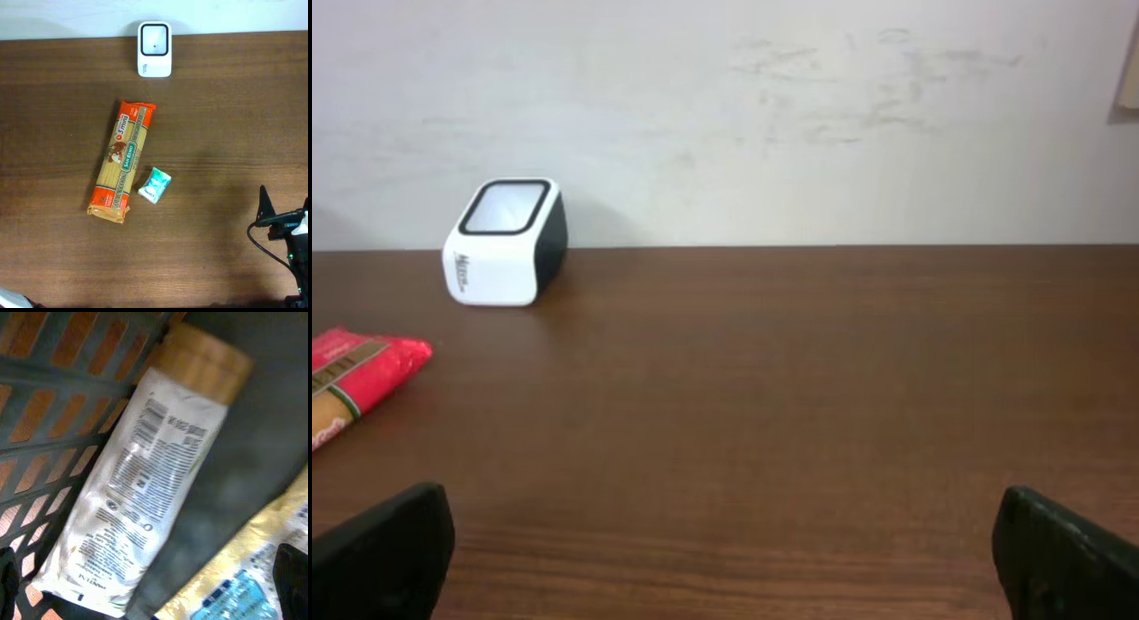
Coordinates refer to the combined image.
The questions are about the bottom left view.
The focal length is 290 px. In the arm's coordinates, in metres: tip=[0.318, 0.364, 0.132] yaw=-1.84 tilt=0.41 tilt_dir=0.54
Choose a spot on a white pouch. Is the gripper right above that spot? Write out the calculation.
White pouch: pixel (147, 484)
Spot straight below the gripper: (186, 497)
Error right in the picture ~ -0.020 m
Error up in the picture ~ 0.008 m
Picture right, in the arm's axes = (cos(yaw), sin(yaw)) = (cos(-1.84), sin(-1.84)) = (-0.266, -0.964)
Picture up, in the arm's axes = (-sin(yaw), cos(yaw)) = (0.964, -0.266)
Move = error right * picture right + error up * picture up = -0.020 * (-0.266, -0.964) + 0.008 * (0.964, -0.266) = (0.013, 0.017) m
Target = tip + move = (0.318, 0.364) + (0.013, 0.017) = (0.331, 0.381) m
Length of the move = sqrt(0.013**2 + 0.017**2) = 0.021 m
Lined up (within 0.02 m)? 0.021 >= 0.02, so no
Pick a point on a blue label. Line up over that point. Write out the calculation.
Blue label: pixel (241, 598)
Spot straight below the gripper: (186, 497)
Error right in the picture ~ 0.034 m
Error up in the picture ~ -0.071 m
Picture right, in the arm's axes = (cos(yaw), sin(yaw)) = (cos(-1.84), sin(-1.84)) = (-0.266, -0.964)
Picture up, in the arm's axes = (-sin(yaw), cos(yaw)) = (0.964, -0.266)
Move = error right * picture right + error up * picture up = 0.034 * (-0.266, -0.964) + (-0.071) * (0.964, -0.266) = (-0.077, -0.014) m
Target = tip + move = (0.318, 0.364) + (-0.077, -0.014) = (0.241, 0.350) m
Length of the move = sqrt((-0.077)**2 + (-0.014)**2) = 0.078 m
Already lined up (within 0.02 m)? 0.078 >= 0.02, so no
